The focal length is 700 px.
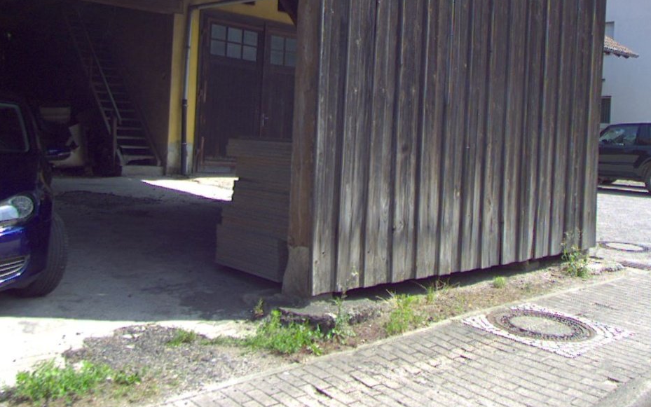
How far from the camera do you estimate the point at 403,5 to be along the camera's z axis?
213 inches

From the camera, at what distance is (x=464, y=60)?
19.6ft

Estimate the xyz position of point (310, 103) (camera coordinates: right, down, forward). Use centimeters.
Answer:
(-11, -70, 501)

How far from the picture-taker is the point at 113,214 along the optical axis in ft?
28.7

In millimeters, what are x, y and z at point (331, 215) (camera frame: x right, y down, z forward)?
(40, 79, 5097)

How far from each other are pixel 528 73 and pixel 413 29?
175 centimetres

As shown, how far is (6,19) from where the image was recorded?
1656cm

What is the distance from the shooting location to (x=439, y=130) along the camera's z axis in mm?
5866

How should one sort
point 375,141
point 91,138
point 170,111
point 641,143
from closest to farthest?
point 375,141 → point 170,111 → point 91,138 → point 641,143

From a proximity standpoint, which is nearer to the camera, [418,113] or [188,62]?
[418,113]

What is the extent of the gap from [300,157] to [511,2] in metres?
2.73

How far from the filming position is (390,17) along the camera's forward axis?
5.32m

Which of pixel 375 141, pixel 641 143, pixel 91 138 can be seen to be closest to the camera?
pixel 375 141

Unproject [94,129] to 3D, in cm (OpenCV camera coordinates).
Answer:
(-526, -161, 1550)

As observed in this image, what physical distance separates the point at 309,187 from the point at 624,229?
753 cm

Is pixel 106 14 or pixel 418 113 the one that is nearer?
pixel 418 113

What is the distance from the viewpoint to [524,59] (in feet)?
21.9

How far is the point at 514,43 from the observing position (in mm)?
6492

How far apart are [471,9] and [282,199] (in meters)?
2.33

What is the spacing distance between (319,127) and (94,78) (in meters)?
12.5

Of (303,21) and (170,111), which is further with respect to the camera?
(170,111)

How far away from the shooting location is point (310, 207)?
5.03 metres

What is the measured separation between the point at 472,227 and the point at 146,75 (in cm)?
1053
